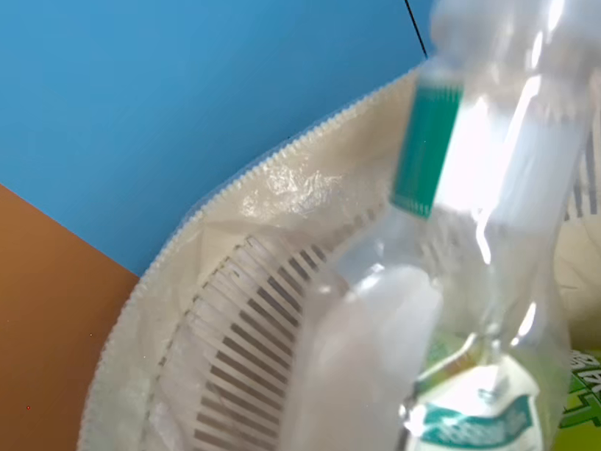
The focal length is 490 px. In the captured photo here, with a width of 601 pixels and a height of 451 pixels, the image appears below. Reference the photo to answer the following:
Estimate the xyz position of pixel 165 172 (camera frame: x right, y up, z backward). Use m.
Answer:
(-0.098, 0.036, -0.369)

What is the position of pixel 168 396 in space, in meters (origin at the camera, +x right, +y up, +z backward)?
(-0.048, -0.059, -0.184)

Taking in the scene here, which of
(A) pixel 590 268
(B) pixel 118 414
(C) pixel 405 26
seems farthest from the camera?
(C) pixel 405 26

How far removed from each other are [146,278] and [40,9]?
190 mm

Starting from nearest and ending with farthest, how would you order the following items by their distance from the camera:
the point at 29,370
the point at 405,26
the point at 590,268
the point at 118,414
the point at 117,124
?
the point at 118,414 → the point at 590,268 → the point at 117,124 → the point at 29,370 → the point at 405,26

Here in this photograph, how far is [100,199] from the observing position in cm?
34.9

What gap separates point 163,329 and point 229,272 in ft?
0.103

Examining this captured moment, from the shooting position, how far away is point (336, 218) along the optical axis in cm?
19.6

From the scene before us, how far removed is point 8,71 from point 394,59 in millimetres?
315

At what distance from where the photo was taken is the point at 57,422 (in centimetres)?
39.2

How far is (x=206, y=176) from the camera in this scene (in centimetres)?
39.2

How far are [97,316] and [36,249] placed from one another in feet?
0.226

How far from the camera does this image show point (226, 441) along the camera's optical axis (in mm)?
201

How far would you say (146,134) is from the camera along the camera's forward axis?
350 millimetres

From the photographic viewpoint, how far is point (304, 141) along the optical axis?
178 millimetres

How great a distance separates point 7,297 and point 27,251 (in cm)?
3.2

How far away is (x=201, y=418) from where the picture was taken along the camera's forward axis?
0.194m

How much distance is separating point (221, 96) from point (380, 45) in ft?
0.543

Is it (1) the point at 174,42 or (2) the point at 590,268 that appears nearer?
(2) the point at 590,268

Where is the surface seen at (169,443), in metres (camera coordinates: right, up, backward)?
(-0.046, -0.072, -0.178)

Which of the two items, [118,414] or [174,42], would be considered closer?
[118,414]

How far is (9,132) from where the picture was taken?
30.2 centimetres

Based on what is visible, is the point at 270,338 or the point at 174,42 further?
the point at 174,42
